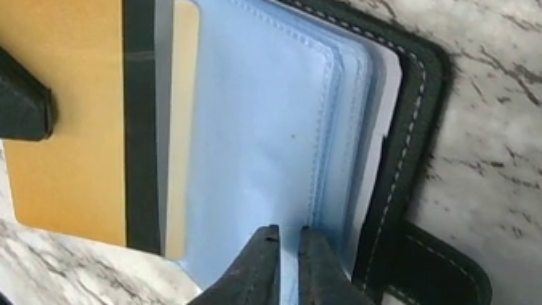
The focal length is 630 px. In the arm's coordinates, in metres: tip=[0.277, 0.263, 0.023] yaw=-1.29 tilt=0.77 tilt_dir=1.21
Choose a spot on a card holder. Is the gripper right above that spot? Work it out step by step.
Card holder: pixel (400, 260)
Where the gripper would land: (299, 238)
Offset right in the image ≈ 0.024 m
Offset up in the image ≈ -0.001 m
Image right, in the arm's axes = (cos(yaw), sin(yaw)) = (cos(-1.29), sin(-1.29)) = (0.277, -0.961)
Image up, in the arm's axes = (-sin(yaw), cos(yaw)) = (0.961, 0.277)
Move = offset right × image right + offset up × image up = 0.024 × (0.277, -0.961) + (-0.001) × (0.961, 0.277) = (0.006, -0.023) m
Goal = tip + move = (0.277, 0.263) + (0.006, -0.023) = (0.283, 0.240) m
Length of the move = √(0.006² + (-0.023)²) = 0.024 m
Lined up (within 0.02 m)? 0.024 ≥ 0.02, so no
